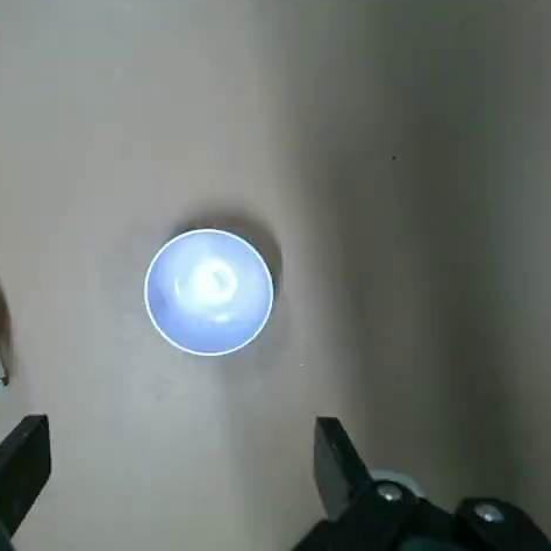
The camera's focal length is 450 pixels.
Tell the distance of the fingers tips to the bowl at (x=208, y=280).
roughly 35.8 cm
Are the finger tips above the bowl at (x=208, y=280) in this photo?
no
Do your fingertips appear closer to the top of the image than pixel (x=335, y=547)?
yes
